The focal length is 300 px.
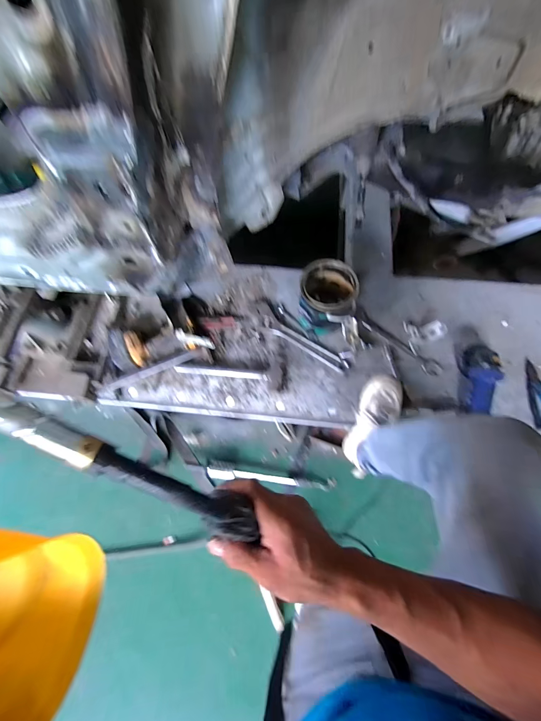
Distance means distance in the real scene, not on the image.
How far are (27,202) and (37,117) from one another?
10.90 inches

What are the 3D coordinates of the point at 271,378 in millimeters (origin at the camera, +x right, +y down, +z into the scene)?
(4, 52, 873)

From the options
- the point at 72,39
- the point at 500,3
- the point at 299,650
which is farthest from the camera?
the point at 299,650

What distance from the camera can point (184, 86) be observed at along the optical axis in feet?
1.102

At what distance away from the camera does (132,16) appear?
245 millimetres

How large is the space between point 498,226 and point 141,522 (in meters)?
2.027

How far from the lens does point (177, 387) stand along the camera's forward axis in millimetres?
912

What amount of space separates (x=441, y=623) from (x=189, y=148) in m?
0.578

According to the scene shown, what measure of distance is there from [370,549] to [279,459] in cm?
47.8

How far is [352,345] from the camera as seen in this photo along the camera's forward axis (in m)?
0.901

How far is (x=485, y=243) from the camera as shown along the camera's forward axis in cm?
141.0

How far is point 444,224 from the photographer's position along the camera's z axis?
70.1 cm

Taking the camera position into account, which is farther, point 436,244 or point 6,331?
point 436,244

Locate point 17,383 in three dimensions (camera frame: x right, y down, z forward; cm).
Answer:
(-76.6, 6.8, 92.2)

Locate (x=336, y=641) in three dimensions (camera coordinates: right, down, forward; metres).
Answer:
(0.112, 0.481, 0.520)

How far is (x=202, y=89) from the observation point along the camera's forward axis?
0.339 m

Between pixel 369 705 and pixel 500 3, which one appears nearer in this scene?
pixel 369 705

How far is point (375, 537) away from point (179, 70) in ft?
4.625

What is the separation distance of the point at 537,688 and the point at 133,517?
1.418 metres

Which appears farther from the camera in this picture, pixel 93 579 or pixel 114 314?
pixel 114 314

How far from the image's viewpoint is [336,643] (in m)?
0.517

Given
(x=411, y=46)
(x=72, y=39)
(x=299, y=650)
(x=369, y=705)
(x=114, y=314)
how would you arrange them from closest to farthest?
1. (x=72, y=39)
2. (x=369, y=705)
3. (x=411, y=46)
4. (x=299, y=650)
5. (x=114, y=314)

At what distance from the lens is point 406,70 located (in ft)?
1.590
